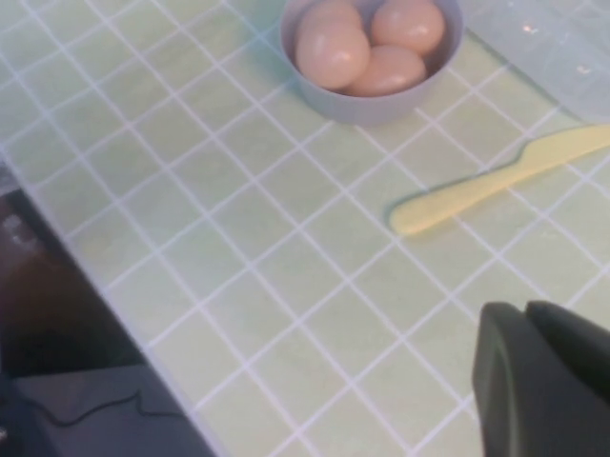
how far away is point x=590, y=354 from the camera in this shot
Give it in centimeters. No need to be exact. Approximately 9 cm.
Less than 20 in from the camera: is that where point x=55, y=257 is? Yes.
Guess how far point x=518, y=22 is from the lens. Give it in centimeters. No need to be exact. Approximately 42 cm.
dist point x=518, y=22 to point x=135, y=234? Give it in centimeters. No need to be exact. Approximately 31 cm.
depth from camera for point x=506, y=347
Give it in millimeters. Approximately 95 mm.
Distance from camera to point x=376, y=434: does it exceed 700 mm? No.
